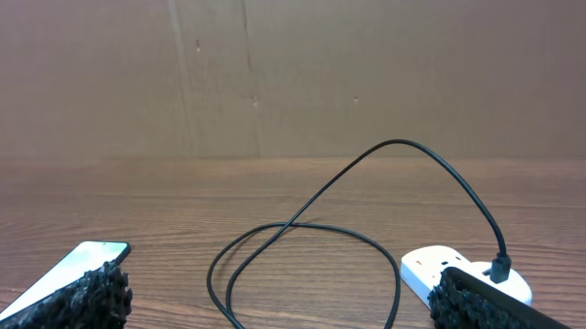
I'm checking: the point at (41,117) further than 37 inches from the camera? no
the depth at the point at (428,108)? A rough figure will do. 22 inches
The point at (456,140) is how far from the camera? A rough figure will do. 23 inches
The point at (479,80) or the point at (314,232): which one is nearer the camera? the point at (314,232)
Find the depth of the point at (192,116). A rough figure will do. 26 inches
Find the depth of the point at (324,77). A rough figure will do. 23 inches
